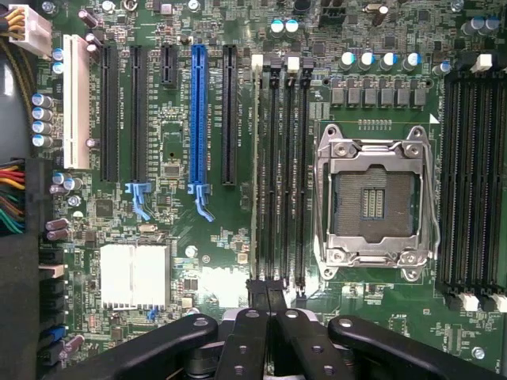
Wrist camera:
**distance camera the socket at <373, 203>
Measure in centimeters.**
20.5 cm

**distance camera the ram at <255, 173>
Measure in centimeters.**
20.6 cm

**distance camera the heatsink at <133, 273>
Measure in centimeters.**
20.5 cm

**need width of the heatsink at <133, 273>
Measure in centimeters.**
4.5 cm

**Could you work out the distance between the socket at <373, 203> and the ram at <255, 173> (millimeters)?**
80 mm

